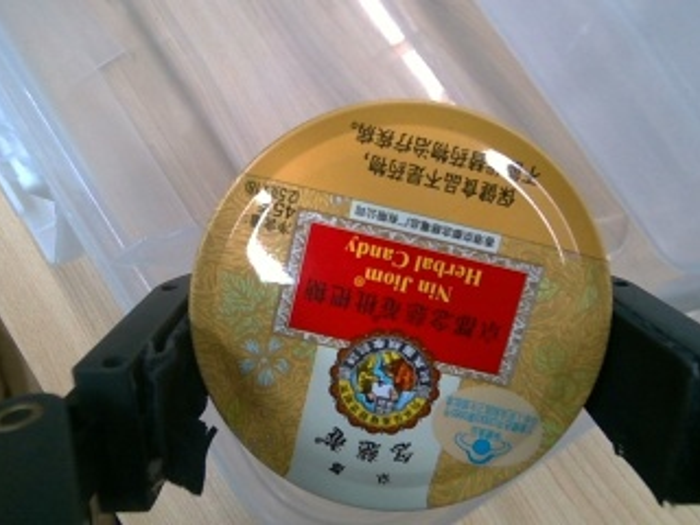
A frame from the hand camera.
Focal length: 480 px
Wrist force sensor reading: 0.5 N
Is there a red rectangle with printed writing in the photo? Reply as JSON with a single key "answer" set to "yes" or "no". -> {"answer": "yes"}
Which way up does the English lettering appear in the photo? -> Upside down
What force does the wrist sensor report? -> The wrist force sensor reports 0.5 N.
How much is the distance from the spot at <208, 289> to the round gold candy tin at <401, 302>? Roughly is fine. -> It's about 31 millimeters.
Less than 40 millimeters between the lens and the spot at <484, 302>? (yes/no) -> No
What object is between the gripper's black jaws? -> The gripper's jaws are around a round gold tin.
